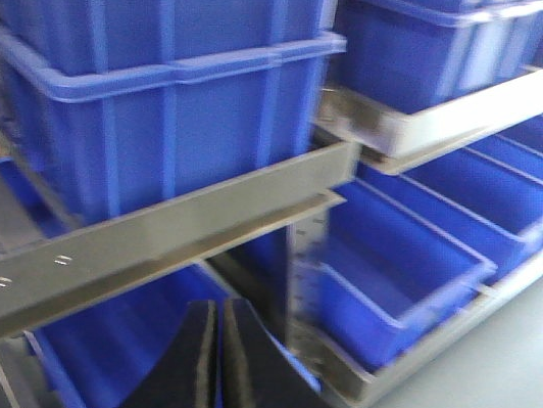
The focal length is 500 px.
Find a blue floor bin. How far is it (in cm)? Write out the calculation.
Position in the image: (392, 277)
Opposite edges: (342, 346), (422, 220)
Size in the image = sqrt((422 - 342)**2 + (346 - 220)**2) = 149 px
True size ~ 35.4 cm
Distance from the camera = focal length * true size / size in the image = 500 * 35.4 / 149 = 118.8 cm
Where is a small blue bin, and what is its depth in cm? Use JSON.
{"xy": [431, 209], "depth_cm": 131.4}
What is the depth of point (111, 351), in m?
1.006
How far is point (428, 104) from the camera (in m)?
0.830
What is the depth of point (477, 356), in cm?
141.6
